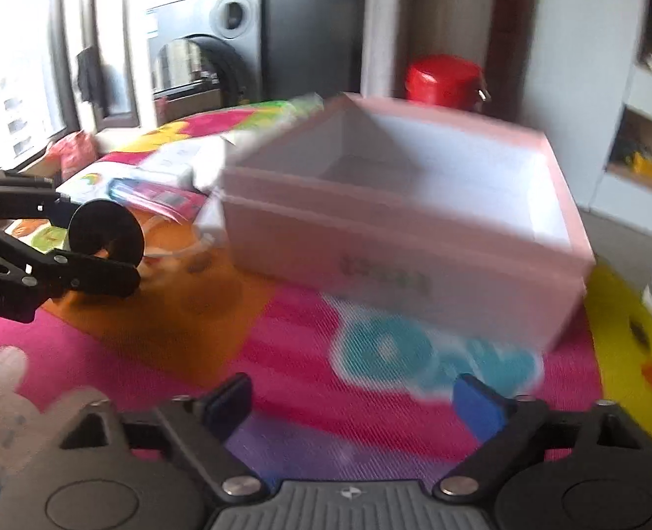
Between the surface at (239, 10) and the surface at (130, 374), the distance is 134 centimeters.
In this image, the depth of the surface at (239, 10) is roughly 107 centimeters.
Looking through the camera, the surface at (130, 374) is about 17 centimeters away.
Depth comparison of the surface at (382, 11) and the surface at (428, 197): the farther is the surface at (382, 11).
Of the surface at (535, 472) and the surface at (509, 66), nearest the camera position is the surface at (535, 472).
